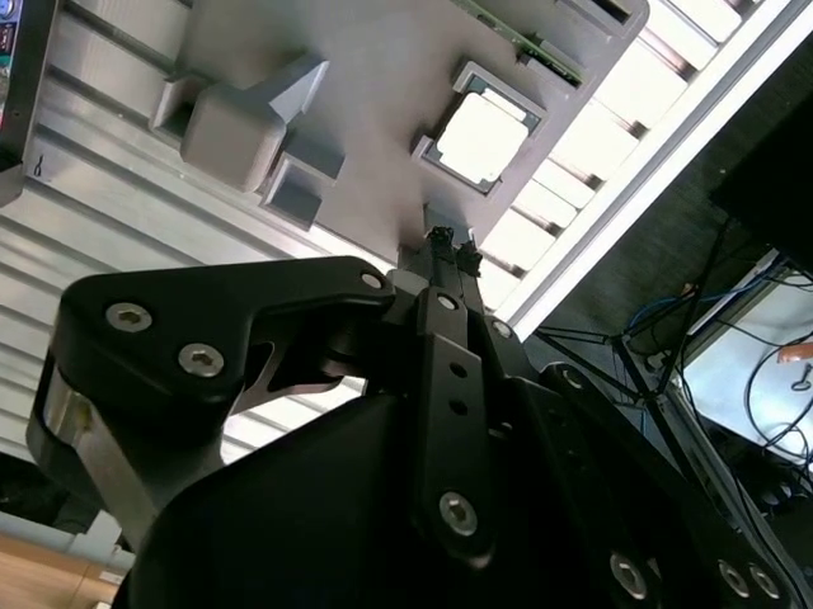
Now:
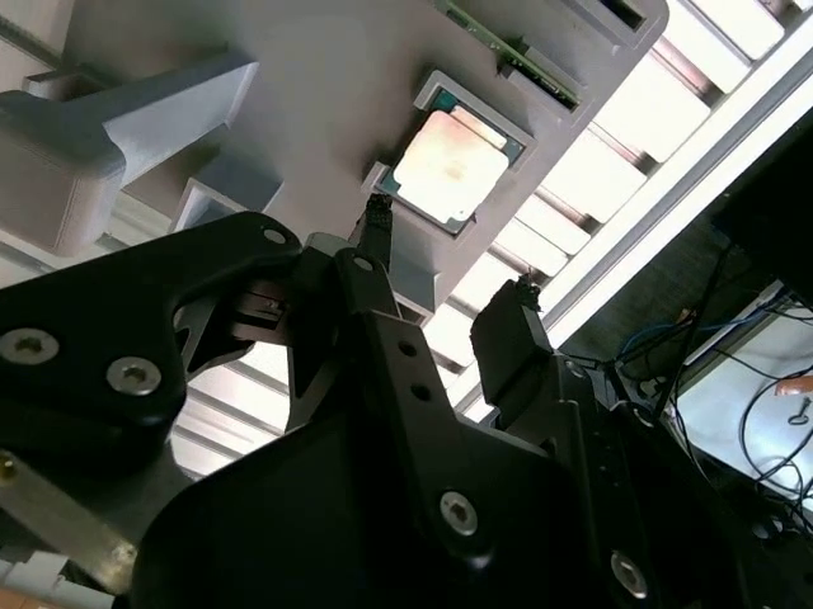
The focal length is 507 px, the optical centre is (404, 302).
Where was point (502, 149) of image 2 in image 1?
[523, 121]
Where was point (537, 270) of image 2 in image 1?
[552, 223]
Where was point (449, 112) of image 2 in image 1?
[480, 93]
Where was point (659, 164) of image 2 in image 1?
[648, 129]
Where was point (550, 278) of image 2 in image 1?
[563, 229]
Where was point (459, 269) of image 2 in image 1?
[487, 224]
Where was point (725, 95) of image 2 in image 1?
[698, 72]
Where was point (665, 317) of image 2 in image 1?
[668, 293]
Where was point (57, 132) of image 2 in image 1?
[252, 107]
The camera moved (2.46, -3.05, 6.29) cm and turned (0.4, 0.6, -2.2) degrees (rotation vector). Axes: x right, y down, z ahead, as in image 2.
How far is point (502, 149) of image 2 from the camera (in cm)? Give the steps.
Match in image 1: (523, 121)
Lens distortion: small
Without the rotation = (523, 121) rotated by (-0.4, -0.6, 2.2) degrees = (524, 130)
Disparity in x = 524 - 502 = 22 px
Pixels from centre = 524 - 404 = 120 px
Depth = (focal length * move right - pixels from centre * move ahead) / disparity = (507 * 2.46 - 120 * 6.29) / 22 = (1247.22 - 754.8) / 22 = 492.42 / 22 = 22.4 cm
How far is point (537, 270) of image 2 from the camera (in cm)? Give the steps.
Match in image 1: (552, 223)
Lens distortion: small
Without the rotation = (552, 223) rotated by (-0.4, -0.6, 2.2) degrees = (549, 232)
Disparity in y = 232 - 270 = -38 px
Pixels from centre = 232 - 302 = -70 px
Depth = (focal length * move down - pixels from centre * move ahead) / disparity = (507 * (-3.05) - (-70) * 6.29) / (-38) = (-1546.35 - (-440.3)) / (-38) = -1106.05 / (-38) = 29.1 cm
